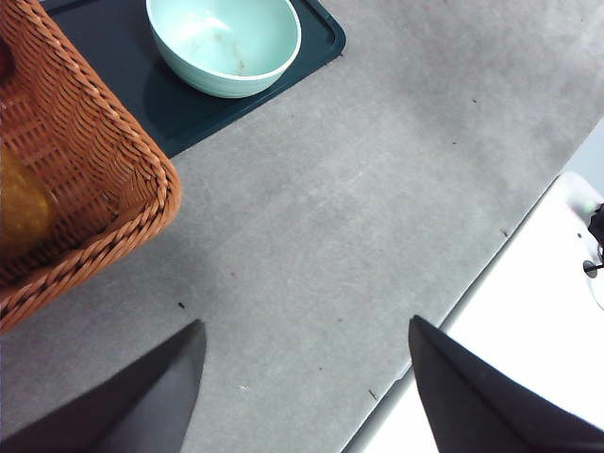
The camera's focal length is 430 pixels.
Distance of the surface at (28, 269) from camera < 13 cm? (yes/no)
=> no
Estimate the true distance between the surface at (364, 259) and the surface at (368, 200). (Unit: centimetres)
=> about 5.7 cm
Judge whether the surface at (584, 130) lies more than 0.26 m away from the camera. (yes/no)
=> yes
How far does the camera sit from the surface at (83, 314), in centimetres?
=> about 28.1 cm
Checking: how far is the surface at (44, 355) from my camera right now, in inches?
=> about 10.5 in
